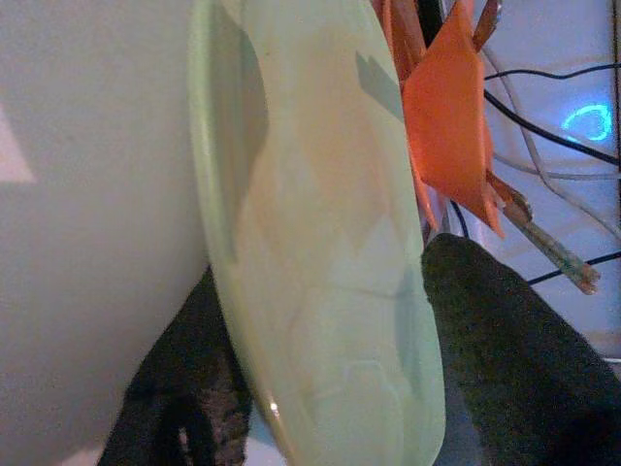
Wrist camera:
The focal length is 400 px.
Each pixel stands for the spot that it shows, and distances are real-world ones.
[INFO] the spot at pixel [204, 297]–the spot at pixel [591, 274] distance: 19.8 cm
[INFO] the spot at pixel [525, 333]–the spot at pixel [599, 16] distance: 50.7 cm
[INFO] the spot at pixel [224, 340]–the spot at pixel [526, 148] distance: 50.2 cm
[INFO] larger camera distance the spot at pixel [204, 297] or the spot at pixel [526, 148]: The spot at pixel [526, 148]
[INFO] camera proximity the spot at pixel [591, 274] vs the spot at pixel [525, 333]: The spot at pixel [525, 333]
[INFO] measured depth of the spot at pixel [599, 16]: 41.6 cm
